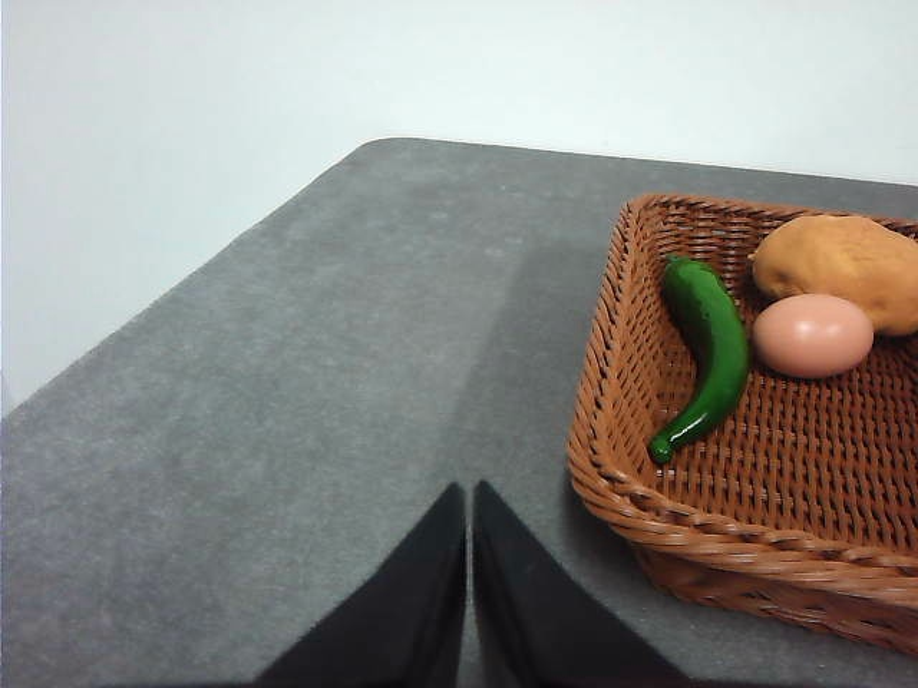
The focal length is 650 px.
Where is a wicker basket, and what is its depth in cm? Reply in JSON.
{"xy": [631, 495], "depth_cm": 20.3}
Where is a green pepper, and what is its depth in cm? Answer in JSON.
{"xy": [709, 344], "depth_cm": 33.0}
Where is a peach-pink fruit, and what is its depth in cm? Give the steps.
Pixel: (814, 333)
Opposite edges: (813, 294), (813, 377)
Size in the image = 377 - 294 = 83 px
True size: about 4.4 cm
Depth = focal length * true size / size in the image = 650 * 4.4 / 83 = 34.5 cm
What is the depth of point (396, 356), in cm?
36.8
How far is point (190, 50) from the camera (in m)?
0.717
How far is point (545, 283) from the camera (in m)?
0.451
